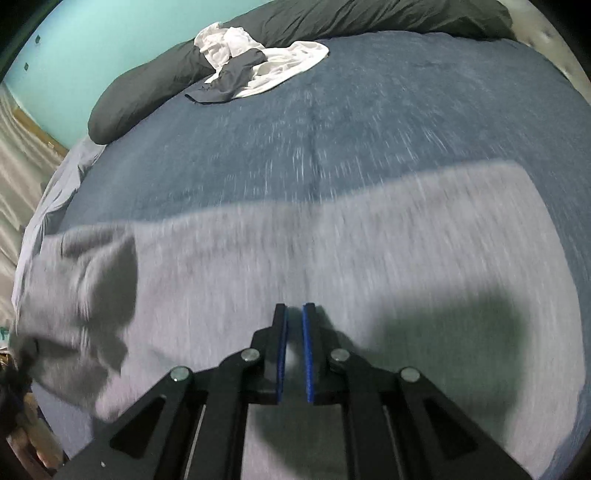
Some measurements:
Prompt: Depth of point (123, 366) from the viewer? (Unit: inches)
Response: 5 in

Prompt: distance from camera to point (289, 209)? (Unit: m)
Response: 0.14 m

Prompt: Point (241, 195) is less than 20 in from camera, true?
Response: yes

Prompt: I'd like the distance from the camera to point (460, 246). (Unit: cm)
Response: 10 cm

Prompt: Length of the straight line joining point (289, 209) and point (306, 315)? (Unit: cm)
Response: 7 cm

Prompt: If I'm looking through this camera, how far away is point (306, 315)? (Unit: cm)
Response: 10 cm

